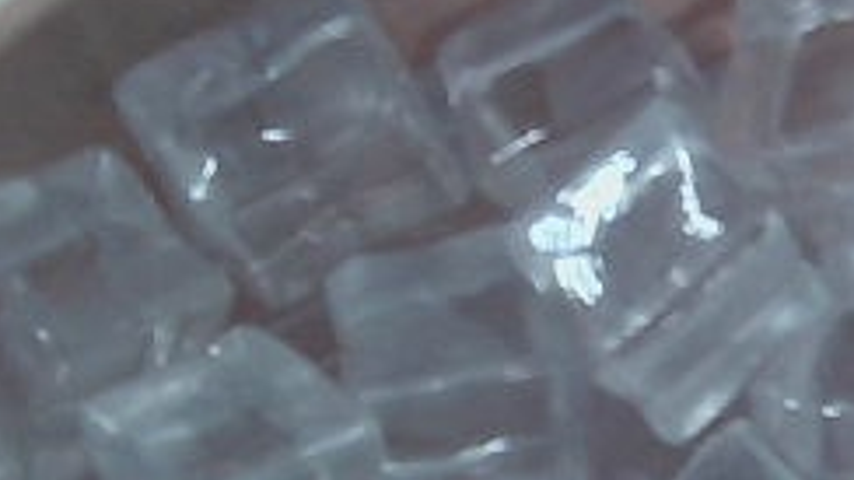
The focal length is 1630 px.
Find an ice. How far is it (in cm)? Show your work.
Location: (288, 138)
Edge pixels: (175, 206), (407, 74)
Span in the image = sqrt((407 - 175)^2 + (206 - 74)^2) = 267 px
True span ≈ 2.5 cm
Distance = focal length * true span / span in the image = 1630 * 2.5 / 267 = 15.3 cm
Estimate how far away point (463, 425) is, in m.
0.162
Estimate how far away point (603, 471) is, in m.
0.161
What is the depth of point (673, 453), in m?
0.162
